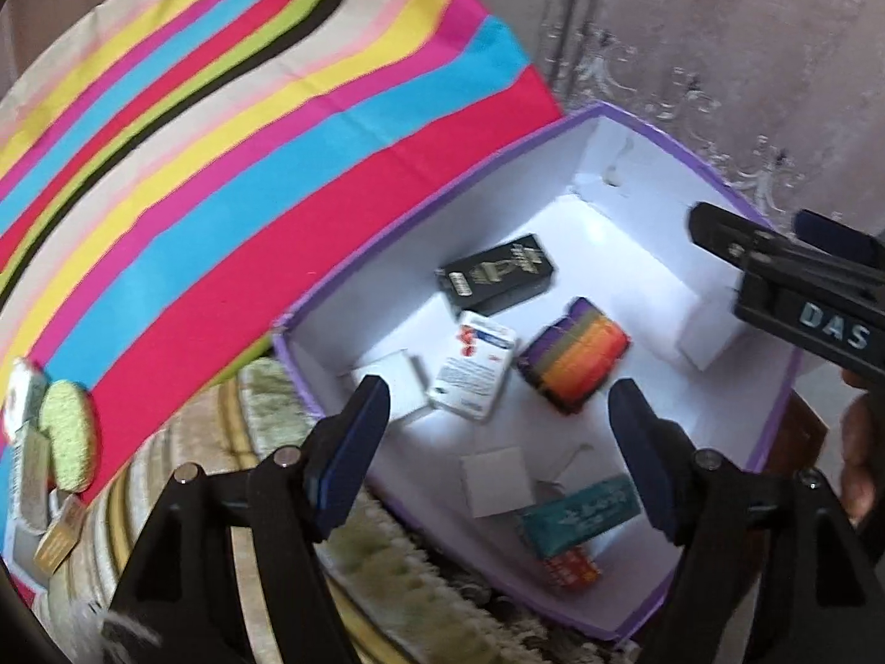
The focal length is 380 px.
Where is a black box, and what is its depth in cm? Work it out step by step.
Location: (494, 273)
Opposite edges: (447, 297), (550, 260)
Apparent size = √((550 − 447)² + (297 − 260)²) = 109 px
Physical size ≈ 8.5 cm
Distance from the camera = focal length × physical size / apparent size = 380 × 8.5 / 109 = 29.6 cm
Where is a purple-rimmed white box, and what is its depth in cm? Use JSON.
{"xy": [439, 201], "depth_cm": 22.5}
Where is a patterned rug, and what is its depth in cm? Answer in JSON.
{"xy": [258, 408], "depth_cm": 14.7}
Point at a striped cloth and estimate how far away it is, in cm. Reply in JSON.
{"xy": [216, 142], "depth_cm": 24.4}
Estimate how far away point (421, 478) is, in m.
0.235
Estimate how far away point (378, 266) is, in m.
0.218
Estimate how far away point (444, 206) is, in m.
0.233
